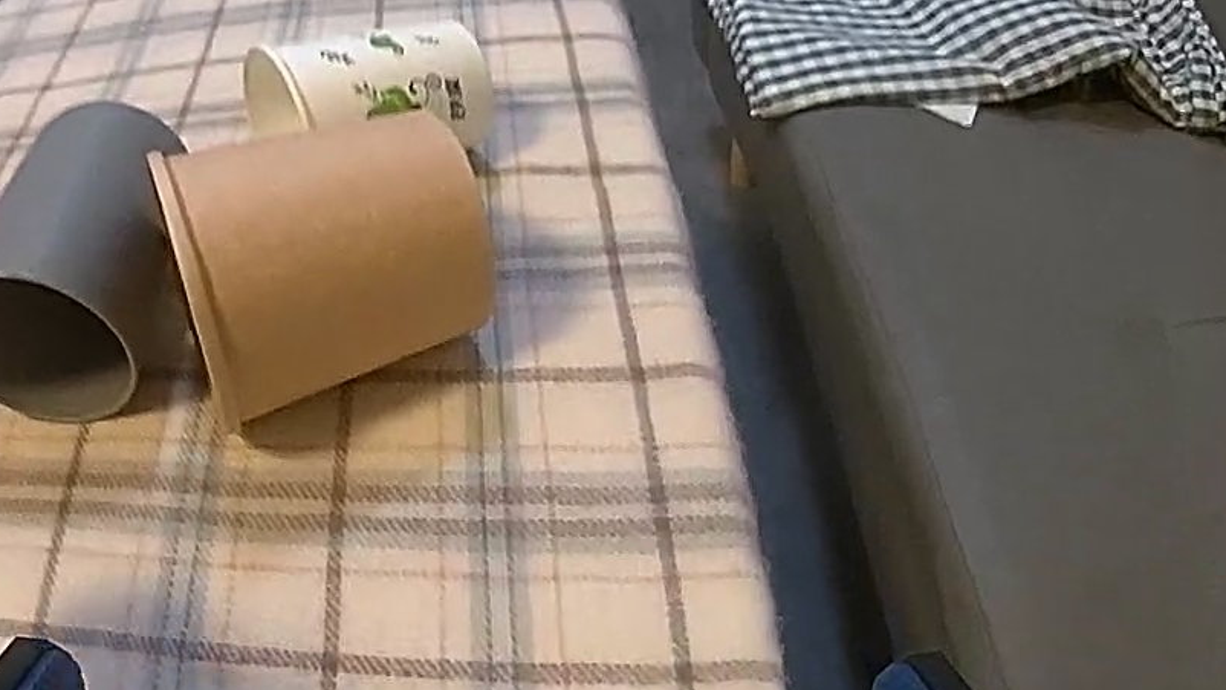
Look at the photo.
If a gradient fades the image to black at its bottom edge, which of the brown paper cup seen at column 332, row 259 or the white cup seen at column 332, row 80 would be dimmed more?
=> The brown paper cup.
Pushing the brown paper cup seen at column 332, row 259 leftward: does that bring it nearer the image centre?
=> No.
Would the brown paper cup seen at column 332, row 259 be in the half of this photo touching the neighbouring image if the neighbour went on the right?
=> No.
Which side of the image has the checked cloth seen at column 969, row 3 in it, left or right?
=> Right.
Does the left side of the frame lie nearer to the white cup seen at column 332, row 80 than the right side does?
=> Yes.
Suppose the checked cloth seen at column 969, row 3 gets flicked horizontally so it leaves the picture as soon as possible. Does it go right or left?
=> Right.
